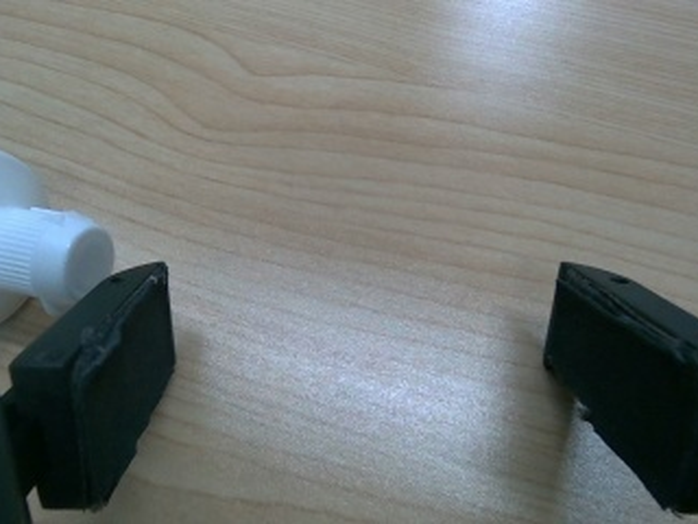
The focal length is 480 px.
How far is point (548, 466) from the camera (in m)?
0.093
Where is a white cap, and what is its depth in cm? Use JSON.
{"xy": [44, 247], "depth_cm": 8.3}
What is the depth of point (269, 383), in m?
0.102
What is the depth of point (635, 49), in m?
0.150
